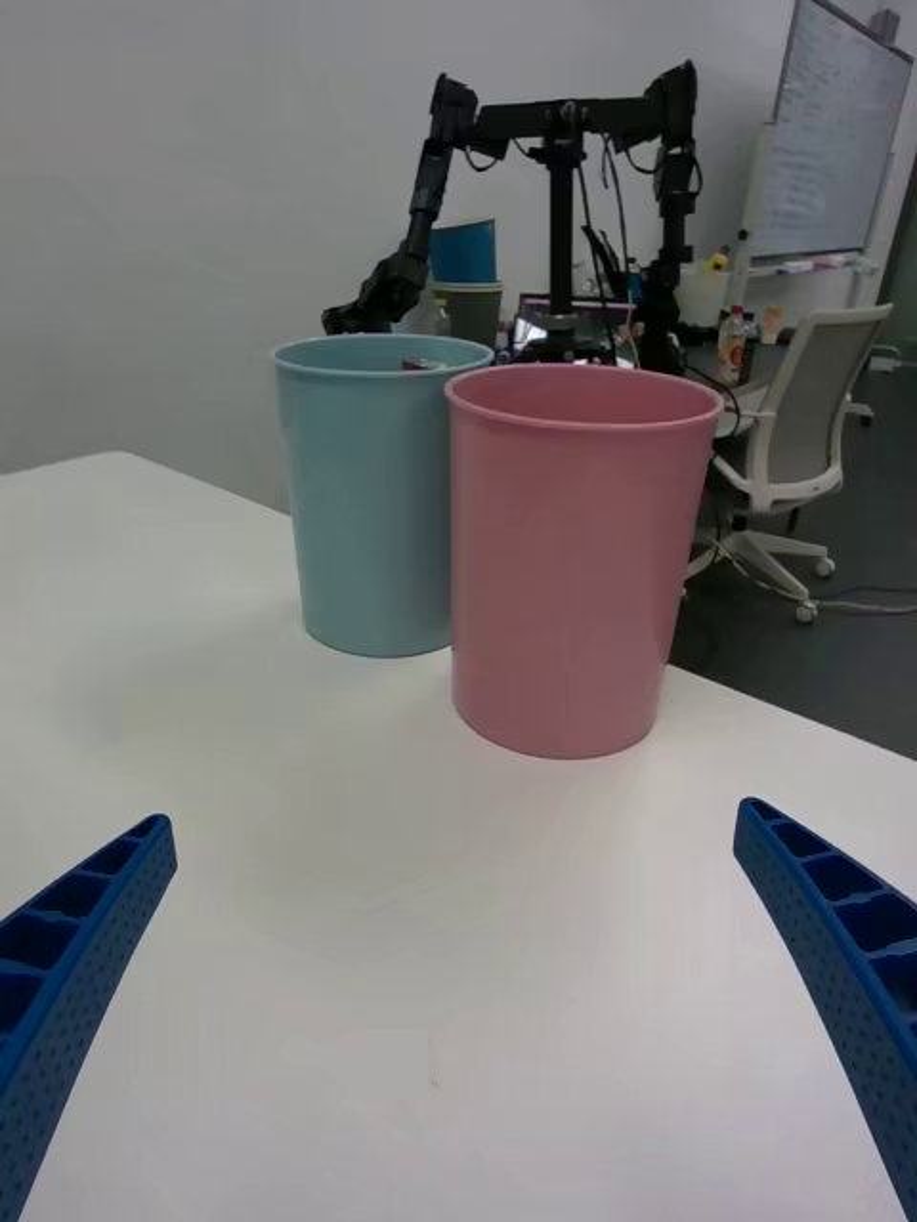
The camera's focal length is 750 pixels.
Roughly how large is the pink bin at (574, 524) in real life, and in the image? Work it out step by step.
Physical span ≈ 26.3 cm
Edges: (584, 367), (584, 757)
Apparent span = 757 − 367 = 390 px
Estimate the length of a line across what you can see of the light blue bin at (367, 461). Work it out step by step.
Physical span ≈ 26.7 cm
Edges: (383, 335), (383, 655)
Apparent span = 655 − 335 = 320 px
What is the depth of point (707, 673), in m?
2.115
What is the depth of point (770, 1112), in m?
0.299
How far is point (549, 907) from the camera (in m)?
0.387
